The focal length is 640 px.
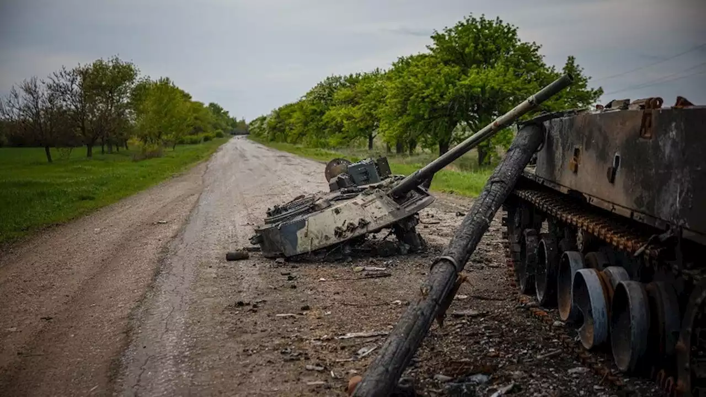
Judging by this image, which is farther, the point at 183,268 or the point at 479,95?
the point at 479,95

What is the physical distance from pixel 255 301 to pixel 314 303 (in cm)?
78

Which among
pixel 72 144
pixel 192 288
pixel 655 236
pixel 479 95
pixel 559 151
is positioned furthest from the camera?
pixel 72 144

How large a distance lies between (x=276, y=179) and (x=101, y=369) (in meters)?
19.1

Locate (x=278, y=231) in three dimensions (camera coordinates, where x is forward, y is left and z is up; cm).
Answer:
(1036, 120, -54)

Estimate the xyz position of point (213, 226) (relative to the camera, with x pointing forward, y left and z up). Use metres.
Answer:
(14.20, 3.09, -0.62)

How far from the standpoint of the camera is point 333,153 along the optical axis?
46094 millimetres

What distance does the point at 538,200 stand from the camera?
7.67 m

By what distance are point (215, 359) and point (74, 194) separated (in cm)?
1578

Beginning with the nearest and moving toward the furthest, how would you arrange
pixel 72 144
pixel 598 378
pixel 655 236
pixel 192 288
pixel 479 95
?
pixel 655 236 < pixel 598 378 < pixel 192 288 < pixel 479 95 < pixel 72 144

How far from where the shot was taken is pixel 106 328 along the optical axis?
720cm

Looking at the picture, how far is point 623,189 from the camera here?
16.3 ft

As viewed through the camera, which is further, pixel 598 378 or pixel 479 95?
pixel 479 95

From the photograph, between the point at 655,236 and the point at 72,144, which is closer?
the point at 655,236

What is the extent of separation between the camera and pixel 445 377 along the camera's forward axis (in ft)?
17.9

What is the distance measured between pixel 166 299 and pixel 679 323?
6.11 meters

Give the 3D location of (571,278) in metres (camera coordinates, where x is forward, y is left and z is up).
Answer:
(6.63, -2.25, -0.83)

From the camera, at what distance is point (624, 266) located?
19.3ft

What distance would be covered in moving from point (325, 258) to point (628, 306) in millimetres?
5936

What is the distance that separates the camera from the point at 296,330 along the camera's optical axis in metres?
7.08

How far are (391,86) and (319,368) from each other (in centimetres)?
2558

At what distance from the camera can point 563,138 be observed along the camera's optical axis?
6.85 metres

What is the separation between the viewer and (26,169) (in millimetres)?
30453
